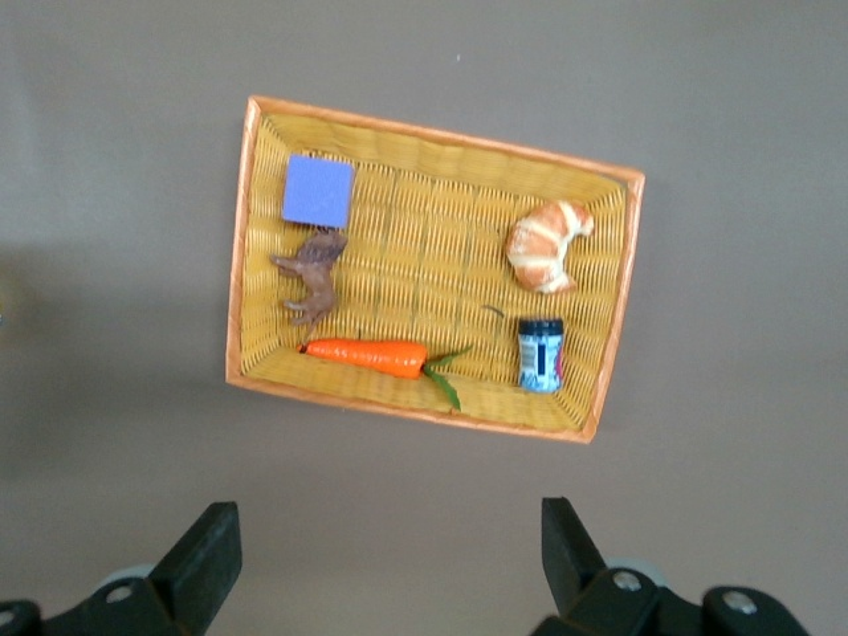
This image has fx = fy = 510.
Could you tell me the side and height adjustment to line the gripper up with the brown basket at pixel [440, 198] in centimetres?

2.9 right; 14.6 up

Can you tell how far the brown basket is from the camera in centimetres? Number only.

56.2

